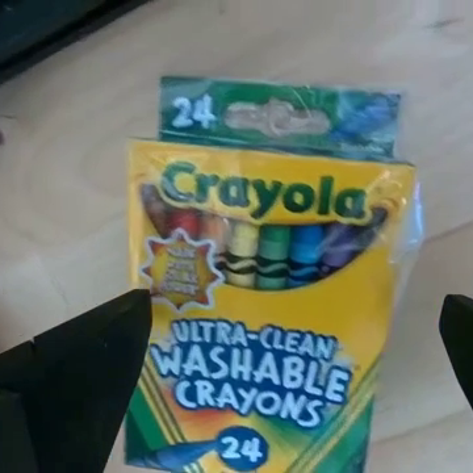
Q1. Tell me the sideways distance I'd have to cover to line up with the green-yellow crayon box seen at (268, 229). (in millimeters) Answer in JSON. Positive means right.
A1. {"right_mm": -8}

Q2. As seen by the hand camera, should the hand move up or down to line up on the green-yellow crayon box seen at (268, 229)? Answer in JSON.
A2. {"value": "up"}

